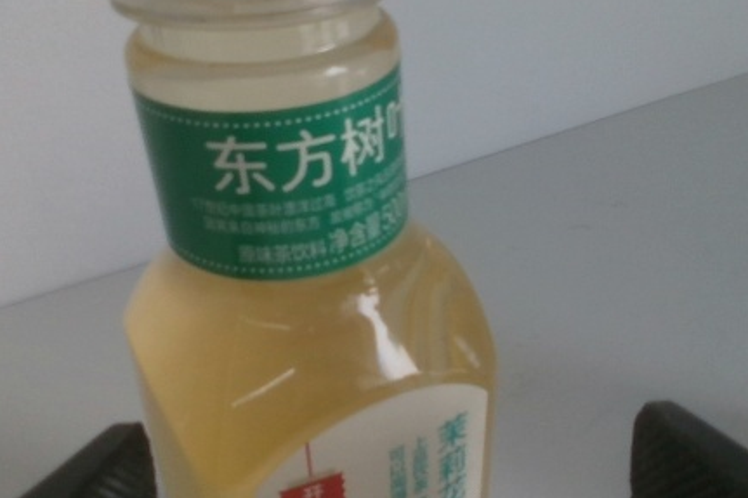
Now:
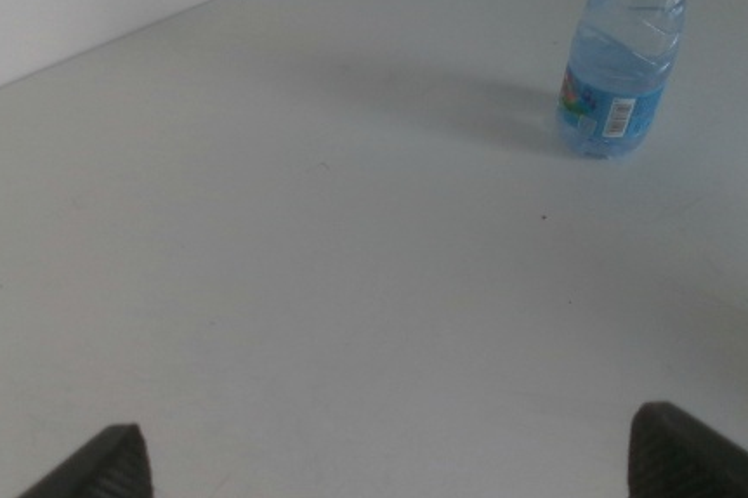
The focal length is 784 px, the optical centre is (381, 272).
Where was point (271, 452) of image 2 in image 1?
out of view
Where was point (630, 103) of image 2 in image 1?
out of view
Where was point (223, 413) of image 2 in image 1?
out of view
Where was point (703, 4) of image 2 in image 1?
out of view
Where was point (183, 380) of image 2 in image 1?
out of view
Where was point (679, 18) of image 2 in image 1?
out of view
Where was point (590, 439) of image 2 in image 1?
out of view
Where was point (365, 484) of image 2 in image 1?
out of view
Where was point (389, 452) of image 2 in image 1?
out of view
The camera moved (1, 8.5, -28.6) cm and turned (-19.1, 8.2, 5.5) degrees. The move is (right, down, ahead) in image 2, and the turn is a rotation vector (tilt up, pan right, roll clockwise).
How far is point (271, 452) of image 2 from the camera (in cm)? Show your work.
Same point in image 1: out of view, so can't triangulate
Depth by eye ≈ 41.4 cm
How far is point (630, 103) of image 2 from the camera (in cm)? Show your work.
Same point in image 1: out of view, so can't triangulate
Depth by eye ≈ 49.9 cm
